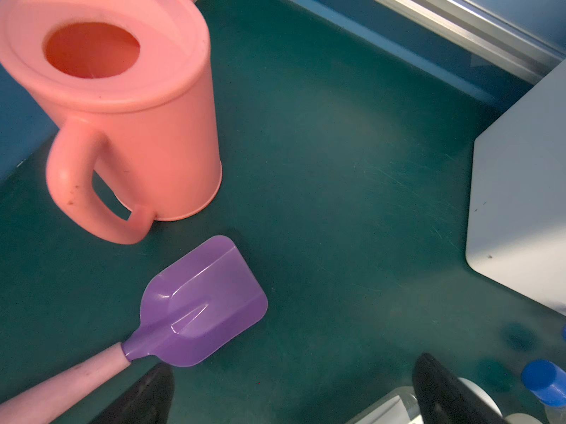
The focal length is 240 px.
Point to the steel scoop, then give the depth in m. I can't answer that: there isn't a steel scoop in the photo.
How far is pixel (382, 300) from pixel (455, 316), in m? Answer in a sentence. The actual distance between pixel (382, 300) and pixel (455, 316) is close to 0.078 m.
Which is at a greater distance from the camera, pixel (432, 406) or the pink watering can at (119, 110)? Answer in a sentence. Of the pair pixel (432, 406) and the pink watering can at (119, 110), the one farther out is the pink watering can at (119, 110).
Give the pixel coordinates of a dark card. I don't see a dark card.
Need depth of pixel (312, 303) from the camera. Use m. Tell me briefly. The distance from the camera to pixel (312, 303) is 0.203 m.
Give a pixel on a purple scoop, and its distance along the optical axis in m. (200, 304), 0.175 m
